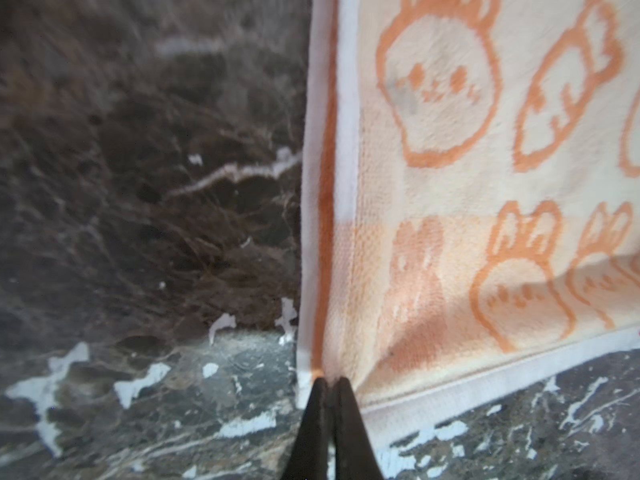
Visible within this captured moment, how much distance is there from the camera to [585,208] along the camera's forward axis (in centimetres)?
11.9

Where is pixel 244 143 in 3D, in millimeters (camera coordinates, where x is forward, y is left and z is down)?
(85, 23, -28)

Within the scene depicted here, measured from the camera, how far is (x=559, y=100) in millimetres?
99

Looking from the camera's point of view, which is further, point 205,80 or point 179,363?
point 179,363

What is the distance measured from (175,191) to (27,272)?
0.047m

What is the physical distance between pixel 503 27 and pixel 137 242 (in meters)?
0.134

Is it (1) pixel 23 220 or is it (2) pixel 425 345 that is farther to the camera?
(2) pixel 425 345

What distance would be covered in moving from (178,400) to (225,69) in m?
0.112

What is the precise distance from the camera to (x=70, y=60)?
0.069m

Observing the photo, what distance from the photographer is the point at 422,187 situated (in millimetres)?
95

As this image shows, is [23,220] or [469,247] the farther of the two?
[469,247]

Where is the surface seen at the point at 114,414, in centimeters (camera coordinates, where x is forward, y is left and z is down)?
(10.2, 7.5, 6.0)

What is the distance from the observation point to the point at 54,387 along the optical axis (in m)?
0.093

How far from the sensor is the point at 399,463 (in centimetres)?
15.9

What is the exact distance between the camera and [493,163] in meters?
0.099

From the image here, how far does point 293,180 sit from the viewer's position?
9.2 cm

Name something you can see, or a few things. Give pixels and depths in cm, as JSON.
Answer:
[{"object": "towel", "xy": [516, 187], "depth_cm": 10.4}]
